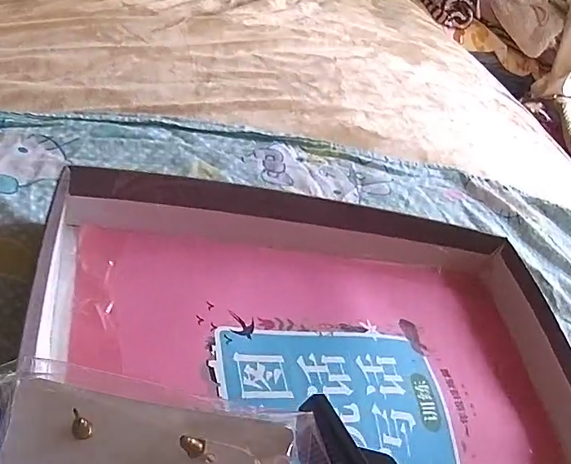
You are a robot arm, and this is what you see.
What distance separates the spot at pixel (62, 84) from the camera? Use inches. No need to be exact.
Maybe 14 in.
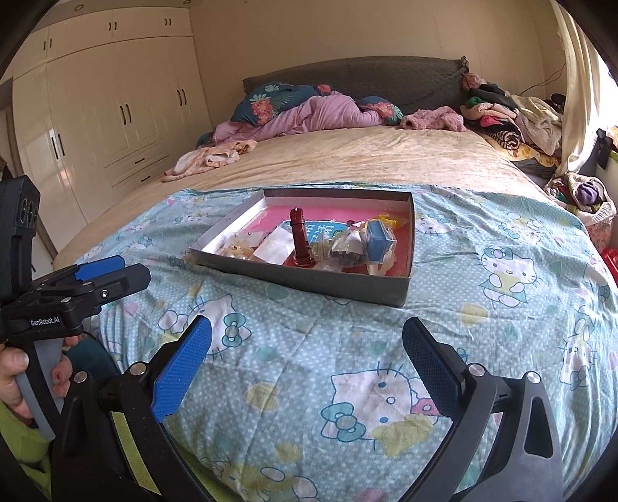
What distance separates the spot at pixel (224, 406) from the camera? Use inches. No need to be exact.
Maybe 7 in.
